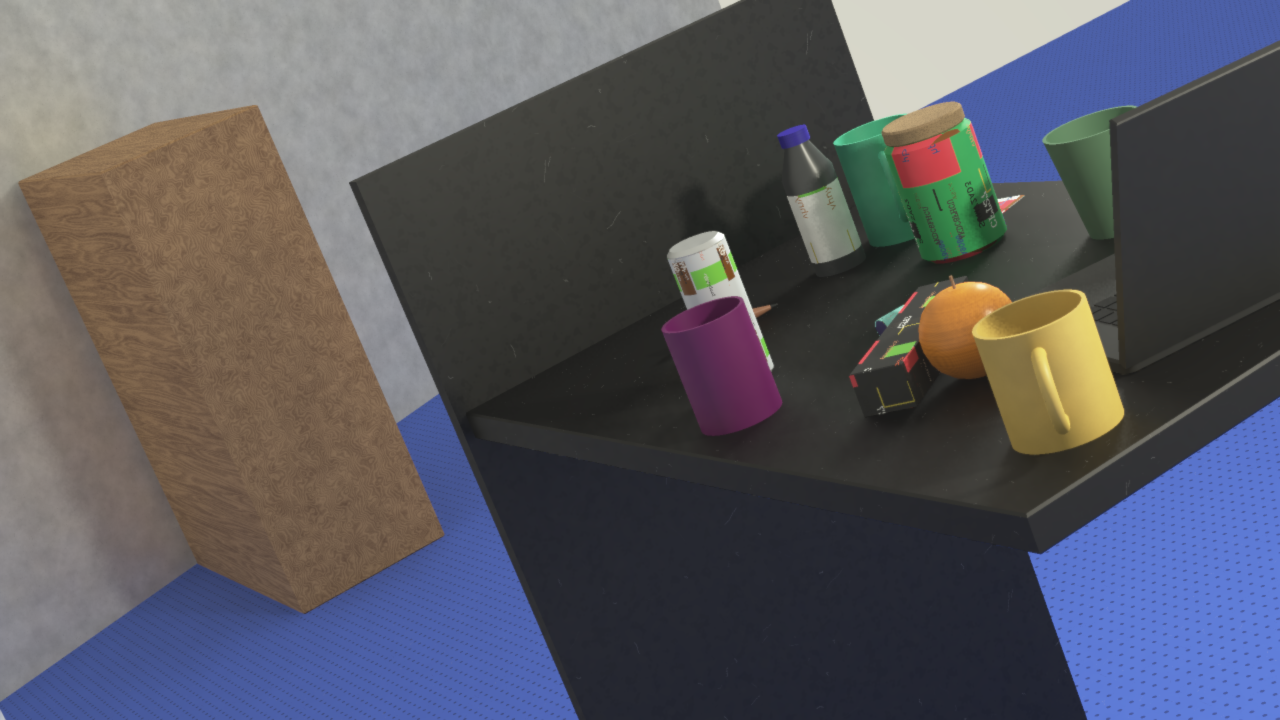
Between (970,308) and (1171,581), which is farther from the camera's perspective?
(1171,581)

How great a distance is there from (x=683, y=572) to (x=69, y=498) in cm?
309.3

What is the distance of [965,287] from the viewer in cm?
157.6

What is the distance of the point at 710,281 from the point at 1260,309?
1.560 feet

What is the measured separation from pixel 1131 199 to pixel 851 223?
26.77 inches

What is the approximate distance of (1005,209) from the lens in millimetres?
2030

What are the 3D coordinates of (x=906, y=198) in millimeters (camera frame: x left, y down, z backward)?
(-249, -151, -1925)

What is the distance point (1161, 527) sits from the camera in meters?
3.300

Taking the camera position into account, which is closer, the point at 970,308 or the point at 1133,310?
the point at 1133,310

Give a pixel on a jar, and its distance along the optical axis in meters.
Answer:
(943, 183), 1.897 meters

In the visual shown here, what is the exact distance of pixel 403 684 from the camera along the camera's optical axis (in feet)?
12.787

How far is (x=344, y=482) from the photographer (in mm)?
4537

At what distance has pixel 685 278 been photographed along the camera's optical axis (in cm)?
177.2

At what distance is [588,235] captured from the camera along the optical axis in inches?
84.07

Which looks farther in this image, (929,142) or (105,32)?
(105,32)

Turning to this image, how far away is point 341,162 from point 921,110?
13.090 feet

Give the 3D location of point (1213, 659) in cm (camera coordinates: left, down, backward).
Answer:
(-79.3, 41.4, -284.2)

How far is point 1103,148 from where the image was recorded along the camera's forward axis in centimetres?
177.0
